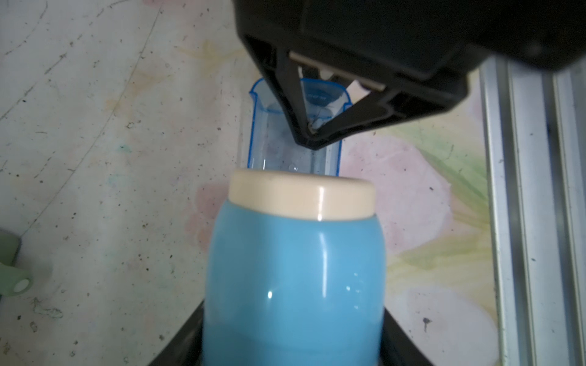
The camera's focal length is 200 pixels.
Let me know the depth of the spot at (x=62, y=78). 147 millimetres
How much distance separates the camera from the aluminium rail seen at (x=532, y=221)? 134 millimetres
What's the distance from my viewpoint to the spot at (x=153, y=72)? 147 millimetres
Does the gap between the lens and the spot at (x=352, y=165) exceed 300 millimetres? no
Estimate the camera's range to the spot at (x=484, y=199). 136 millimetres
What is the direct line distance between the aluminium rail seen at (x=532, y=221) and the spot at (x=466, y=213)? 43 millimetres
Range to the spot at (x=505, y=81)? 142 millimetres
